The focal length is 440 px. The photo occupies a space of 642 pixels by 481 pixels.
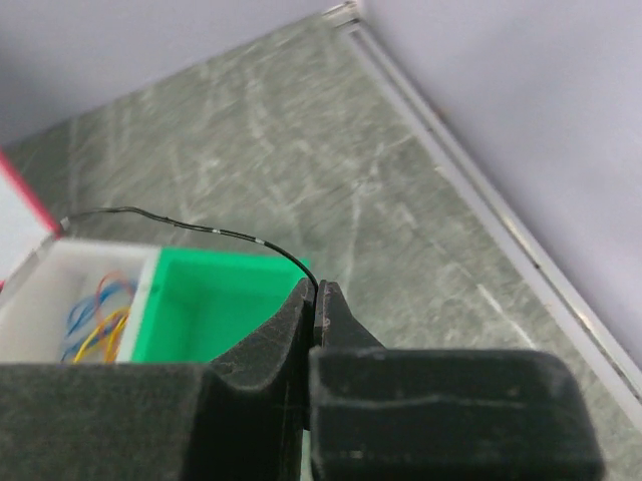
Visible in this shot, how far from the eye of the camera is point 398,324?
0.391 metres

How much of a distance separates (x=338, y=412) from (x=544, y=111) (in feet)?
1.286

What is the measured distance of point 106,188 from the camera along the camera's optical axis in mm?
473

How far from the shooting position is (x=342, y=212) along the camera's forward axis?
43.9 cm

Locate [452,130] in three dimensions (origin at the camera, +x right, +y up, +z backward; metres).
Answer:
(0.154, 0.128, -0.501)

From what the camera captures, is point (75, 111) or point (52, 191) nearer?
point (52, 191)

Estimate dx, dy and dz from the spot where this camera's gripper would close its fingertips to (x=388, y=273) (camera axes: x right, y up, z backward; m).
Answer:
(0.064, -0.013, -0.261)

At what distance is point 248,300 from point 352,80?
0.280 metres

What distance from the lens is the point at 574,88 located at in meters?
0.315

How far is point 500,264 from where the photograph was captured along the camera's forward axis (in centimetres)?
40.4

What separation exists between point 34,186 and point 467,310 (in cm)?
47.3

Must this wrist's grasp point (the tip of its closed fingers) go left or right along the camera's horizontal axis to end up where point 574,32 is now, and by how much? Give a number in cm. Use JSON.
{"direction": "right", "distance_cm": 17.6}

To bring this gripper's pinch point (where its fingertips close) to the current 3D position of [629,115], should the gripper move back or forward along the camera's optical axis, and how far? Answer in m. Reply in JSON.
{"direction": "forward", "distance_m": 0.133}

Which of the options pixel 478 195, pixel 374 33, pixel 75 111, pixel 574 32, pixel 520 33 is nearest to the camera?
pixel 574 32

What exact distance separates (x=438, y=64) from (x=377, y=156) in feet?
0.403

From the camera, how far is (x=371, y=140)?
469 mm

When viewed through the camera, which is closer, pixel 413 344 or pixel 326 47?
pixel 413 344

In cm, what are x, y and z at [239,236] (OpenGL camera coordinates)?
(-8.1, 0.4, -43.8)

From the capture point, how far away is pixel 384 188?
0.445 metres

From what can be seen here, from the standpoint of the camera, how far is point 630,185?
310 millimetres

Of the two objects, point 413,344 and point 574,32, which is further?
point 413,344

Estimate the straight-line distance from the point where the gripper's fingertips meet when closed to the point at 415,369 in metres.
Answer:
0.117

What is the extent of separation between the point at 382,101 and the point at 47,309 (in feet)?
1.279

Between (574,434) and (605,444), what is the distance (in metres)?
0.405

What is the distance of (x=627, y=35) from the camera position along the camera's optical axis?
0.258 metres

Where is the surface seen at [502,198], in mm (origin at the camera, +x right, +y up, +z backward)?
(186, 43, -439)

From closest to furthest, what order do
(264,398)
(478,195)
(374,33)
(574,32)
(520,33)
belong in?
(264,398) < (574,32) < (520,33) < (478,195) < (374,33)
